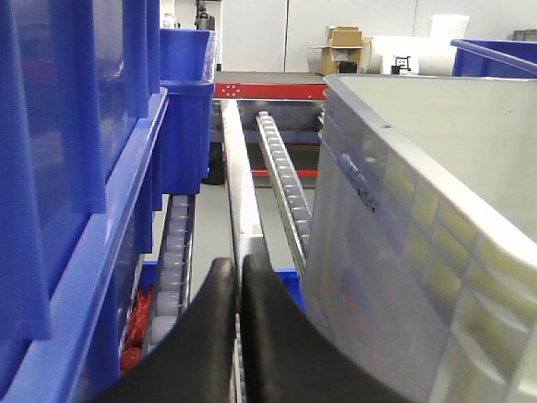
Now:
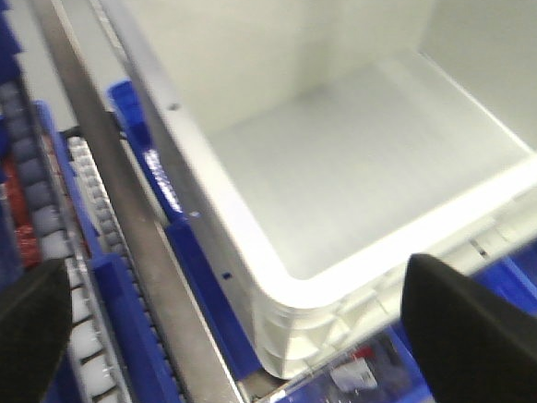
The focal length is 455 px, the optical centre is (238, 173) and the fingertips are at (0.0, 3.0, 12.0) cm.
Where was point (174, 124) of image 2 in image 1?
[386, 134]
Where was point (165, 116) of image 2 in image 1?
[378, 130]
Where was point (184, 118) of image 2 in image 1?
[398, 135]
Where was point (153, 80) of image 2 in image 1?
[365, 114]
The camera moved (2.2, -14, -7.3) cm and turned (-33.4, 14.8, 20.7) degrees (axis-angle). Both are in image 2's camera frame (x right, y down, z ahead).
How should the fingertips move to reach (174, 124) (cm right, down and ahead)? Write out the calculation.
Match in image 1: (386, 134)
Lens distortion: small
With the camera's turn undone = (386, 134) rotated by (33.4, -14.8, -20.7) degrees = (202, -216)
Shift in y = -216 - 124 = -340 px
Pixels from centre = -216 - 173 = -389 px
Depth = (focal length · move down - pixels from centre · move ahead) / shift = (455 · (-14) - (-389) · (-7.3)) / (-340) = (-6370 - 2839.7) / (-340) = -9209.7 / (-340) = 27.1 cm
Right of the camera = (x - centre x) · depth / focal length = (174 - 238) · 27.1 / 455 = -3.8 cm
Down from the camera = (y - centre y) · depth / focal length = (124 - 173) · 27.1 / 455 = -2.9 cm
From the fingertips = (right, down, depth) - fingertips = (-3.8, -2.9, 27.1) - (0.0, 3.0, 12.0) = (-3.8, -5.9, 15.1) cm
Between the fingers? no
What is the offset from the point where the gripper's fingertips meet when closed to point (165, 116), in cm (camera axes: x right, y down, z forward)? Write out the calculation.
Match in image 1: (378, 130)
Lens distortion: small
With the camera's turn undone = (378, 130) rotated by (33.4, -14.8, -20.7) degrees = (191, -220)
Shift in y = -220 - 116 = -336 px
Pixels from centre = -220 - 173 = -393 px
Depth = (focal length · move down - pixels from centre · move ahead) / shift = (455 · (-14) - (-393) · (-7.3)) / (-336) = (-6370 - 2868.9) / (-336) = -9238.9 / (-336) = 27.5 cm
Right of the camera = (x - centre x) · depth / focal length = (165 - 238) · 27.5 / 455 = -4.4 cm
Down from the camera = (y - centre y) · depth / focal length = (116 - 173) · 27.5 / 455 = -3.4 cm
From the fingertips = (right, down, depth) - fingertips = (-4.4, -3.4, 27.5) - (0.0, 3.0, 12.0) = (-4.4, -6.4, 15.5) cm
Between the fingers? no
